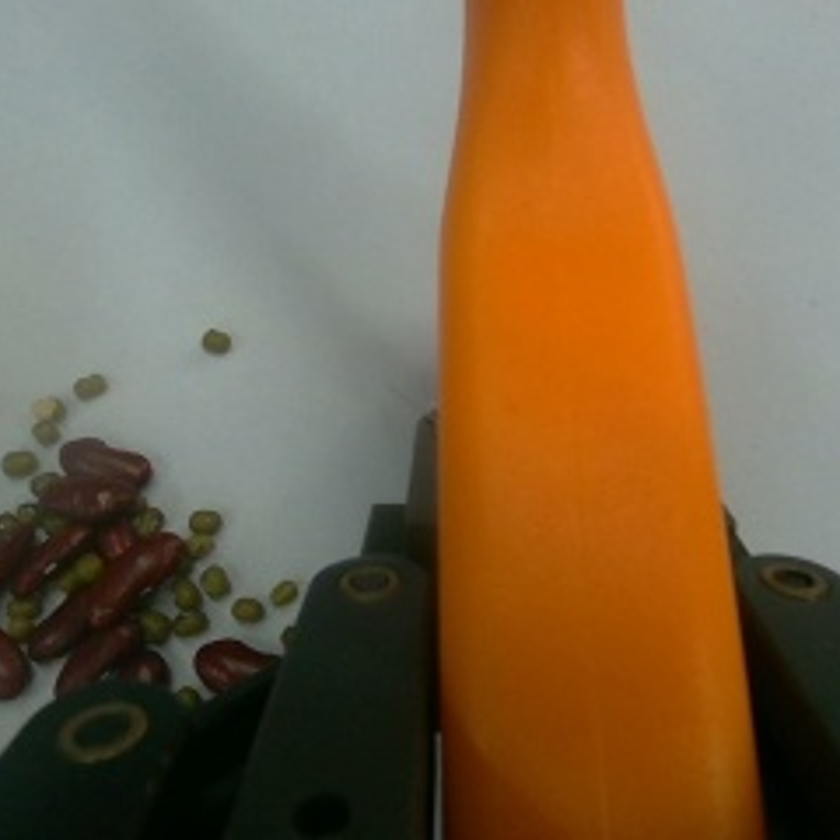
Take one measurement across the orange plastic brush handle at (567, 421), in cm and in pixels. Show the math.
Physical size: about 2.5 cm
Edges: (441, 426), (704, 416)
Size in the image = sqrt((704 - 441)^2 + (426 - 416)^2) = 263 px
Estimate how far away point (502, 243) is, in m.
0.08
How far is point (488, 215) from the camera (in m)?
0.08
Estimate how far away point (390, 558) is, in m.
0.08
